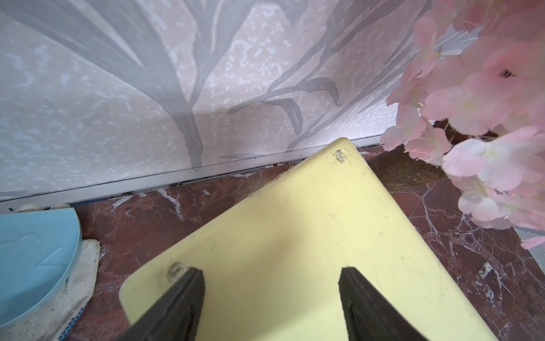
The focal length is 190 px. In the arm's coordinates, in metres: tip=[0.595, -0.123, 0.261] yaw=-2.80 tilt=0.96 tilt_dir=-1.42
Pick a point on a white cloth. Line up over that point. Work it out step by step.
White cloth: at (48, 323)
Where the gripper would land: (263, 276)
Gap right in the picture ≈ -0.220 m
Gap up in the picture ≈ -0.049 m
Picture right, in the arm's axes = (cos(yaw), sin(yaw)) = (cos(-2.80), sin(-2.80)) = (-0.942, -0.335)
Picture up, in the arm's axes = (-sin(yaw), cos(yaw)) = (0.335, -0.942)
Move = gap right · picture right + gap up · picture up = -0.220 · (-0.942, -0.335) + (-0.049) · (0.335, -0.942) = (0.191, 0.120) m
Goal = tip + move = (0.595, -0.123) + (0.191, 0.120) = (0.786, -0.003) m
Length of the move = √(0.191² + 0.120²) = 0.226 m
Lined up before moving (within 0.02 m)? 0.226 ≥ 0.02, so no
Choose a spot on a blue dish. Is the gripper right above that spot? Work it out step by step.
Blue dish: at (48, 253)
Where the gripper would land: (263, 276)
Gap right in the picture ≈ -0.247 m
Gap up in the picture ≈ 0.024 m
Picture right, in the arm's axes = (cos(yaw), sin(yaw)) = (cos(-2.80), sin(-2.80)) = (-0.942, -0.335)
Picture up, in the arm's axes = (-sin(yaw), cos(yaw)) = (0.335, -0.942)
Move = gap right · picture right + gap up · picture up = -0.247 · (-0.942, -0.335) + 0.024 · (0.335, -0.942) = (0.241, 0.060) m
Goal = tip + move = (0.595, -0.123) + (0.241, 0.060) = (0.836, -0.063) m
Length of the move = √(0.241² + 0.060²) = 0.248 m
Lined up (within 0.02 m)? 0.248 ≥ 0.02, so no
